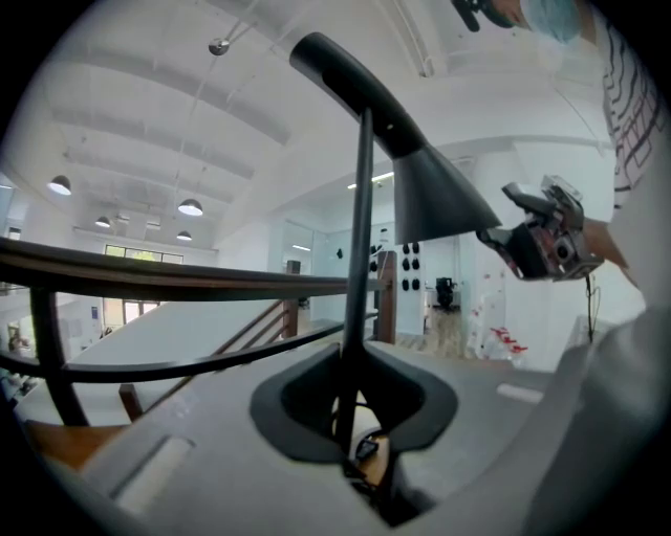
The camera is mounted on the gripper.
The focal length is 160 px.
At which pixel can you see the thin black lamp stem, and how far away, in m?
=> [360, 263], 0.10 m
Tell me the distance between the camera and point [280, 267]. Give it in m. Digits only.
=> 3.15
